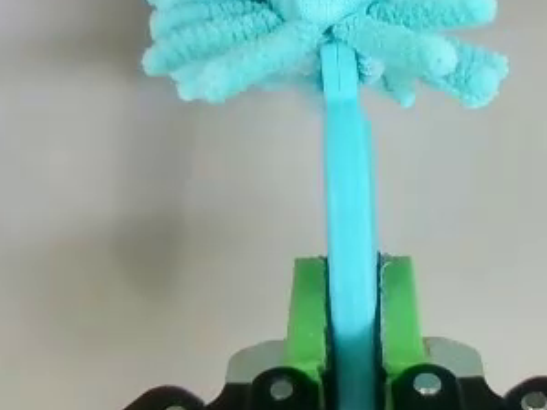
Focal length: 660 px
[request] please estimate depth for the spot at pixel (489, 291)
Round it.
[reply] Estimated at 28 cm.
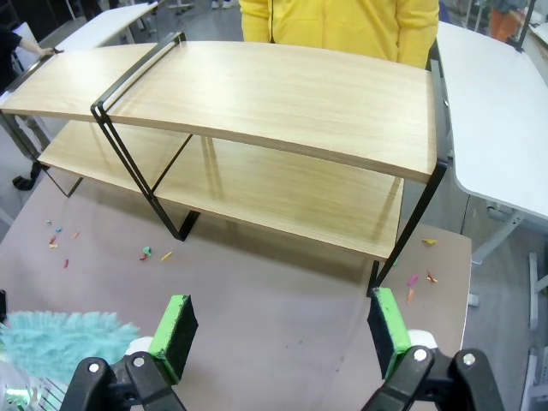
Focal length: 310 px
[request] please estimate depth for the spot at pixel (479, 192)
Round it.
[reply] Estimated at 64 cm.
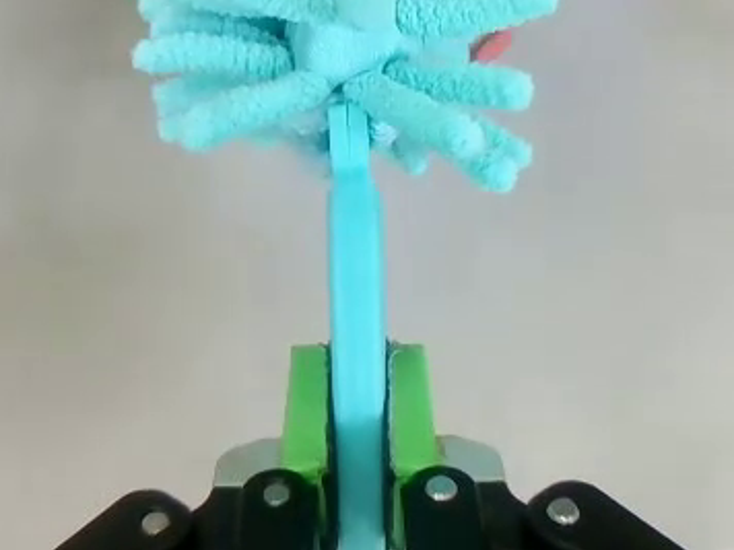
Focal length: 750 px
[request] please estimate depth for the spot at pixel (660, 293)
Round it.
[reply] Estimated at 35 cm.
